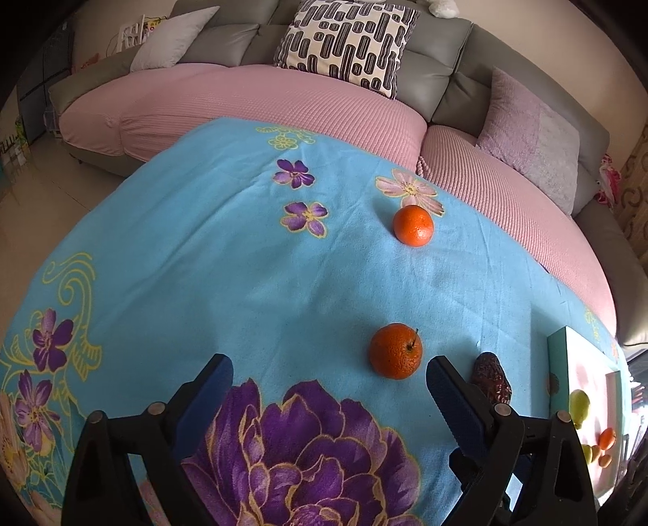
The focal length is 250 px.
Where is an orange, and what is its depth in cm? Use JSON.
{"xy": [395, 347], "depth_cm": 13.5}
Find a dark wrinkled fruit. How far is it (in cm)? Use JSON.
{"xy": [489, 377], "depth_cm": 13.8}
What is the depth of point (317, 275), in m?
0.172
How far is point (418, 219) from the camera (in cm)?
19.6
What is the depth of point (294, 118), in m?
0.328
